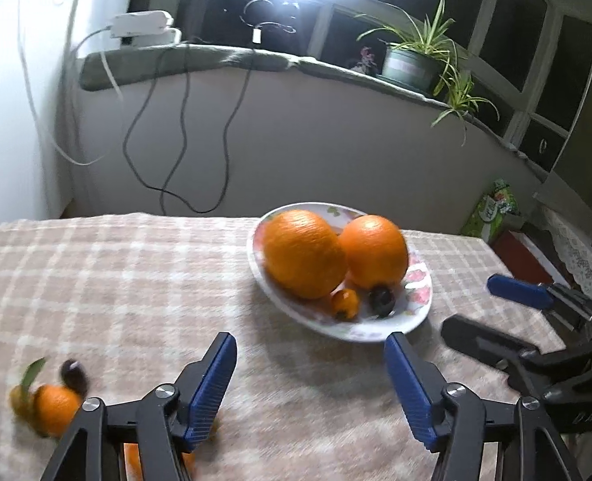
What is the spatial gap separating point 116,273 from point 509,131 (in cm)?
235.3

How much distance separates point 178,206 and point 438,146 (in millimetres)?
659

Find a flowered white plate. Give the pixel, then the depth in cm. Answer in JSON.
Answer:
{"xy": [423, 299], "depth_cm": 22.9}

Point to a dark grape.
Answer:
[74,372]

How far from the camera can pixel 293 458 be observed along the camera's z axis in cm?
13.0

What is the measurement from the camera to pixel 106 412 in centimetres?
5.9

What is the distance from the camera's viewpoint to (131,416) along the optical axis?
61mm

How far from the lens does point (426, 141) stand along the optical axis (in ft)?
2.001

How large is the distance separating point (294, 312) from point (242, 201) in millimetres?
476

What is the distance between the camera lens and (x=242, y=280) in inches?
9.64

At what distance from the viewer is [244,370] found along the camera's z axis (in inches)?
6.93

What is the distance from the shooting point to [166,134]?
45.8 centimetres

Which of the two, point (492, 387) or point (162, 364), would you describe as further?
point (492, 387)

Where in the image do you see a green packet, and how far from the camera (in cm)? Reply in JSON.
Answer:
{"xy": [492, 212], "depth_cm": 73.6}

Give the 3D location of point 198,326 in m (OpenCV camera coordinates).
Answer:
(-0.077, 0.065, 0.195)

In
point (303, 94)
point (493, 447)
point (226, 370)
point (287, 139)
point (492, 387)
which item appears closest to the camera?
point (226, 370)

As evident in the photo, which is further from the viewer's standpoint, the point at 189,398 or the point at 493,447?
the point at 493,447

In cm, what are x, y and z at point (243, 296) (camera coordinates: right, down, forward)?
(-4.6, 4.8, 23.0)

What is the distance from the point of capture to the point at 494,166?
2.292ft

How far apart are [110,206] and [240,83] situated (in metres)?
0.384
